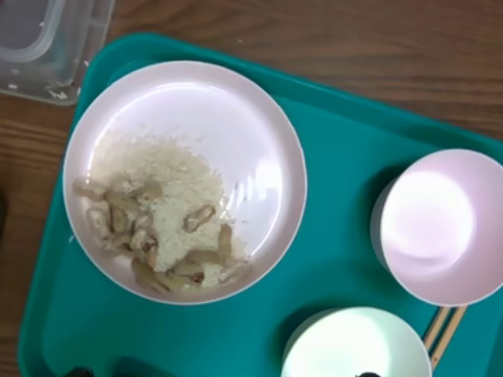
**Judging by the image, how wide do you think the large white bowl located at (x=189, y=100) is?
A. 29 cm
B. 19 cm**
B

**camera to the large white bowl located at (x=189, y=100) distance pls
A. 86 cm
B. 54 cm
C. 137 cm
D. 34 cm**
D

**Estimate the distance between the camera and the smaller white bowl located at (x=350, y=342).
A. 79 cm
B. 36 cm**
B

